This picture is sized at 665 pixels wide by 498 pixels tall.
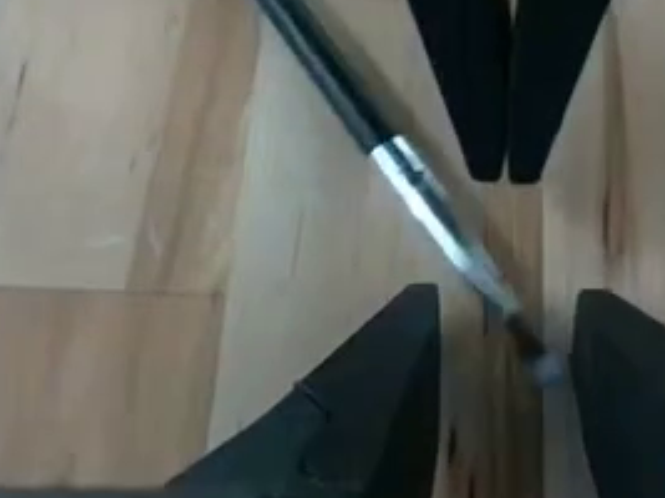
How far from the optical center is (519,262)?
11.2cm

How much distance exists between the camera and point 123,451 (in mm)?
112

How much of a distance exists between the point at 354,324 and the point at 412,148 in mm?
27

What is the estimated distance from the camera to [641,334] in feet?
0.28

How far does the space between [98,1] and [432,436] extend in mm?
87

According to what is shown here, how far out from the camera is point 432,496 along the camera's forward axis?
0.10 metres

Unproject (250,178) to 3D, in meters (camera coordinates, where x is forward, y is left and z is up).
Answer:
(0.120, 0.012, 0.011)

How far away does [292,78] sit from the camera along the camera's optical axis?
12.4cm

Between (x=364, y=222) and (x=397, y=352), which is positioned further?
(x=364, y=222)

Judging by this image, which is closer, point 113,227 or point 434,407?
point 434,407

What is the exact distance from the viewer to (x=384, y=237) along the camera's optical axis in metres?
0.12

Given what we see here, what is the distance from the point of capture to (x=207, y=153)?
0.401 ft

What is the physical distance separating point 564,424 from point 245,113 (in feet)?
0.21

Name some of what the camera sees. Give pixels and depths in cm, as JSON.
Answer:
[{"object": "thin dark-handled brush", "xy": [270, 11], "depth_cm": 12.7}]

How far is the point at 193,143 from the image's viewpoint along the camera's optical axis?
123 mm

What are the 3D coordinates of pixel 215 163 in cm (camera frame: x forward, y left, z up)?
(12.2, 1.7, 1.3)
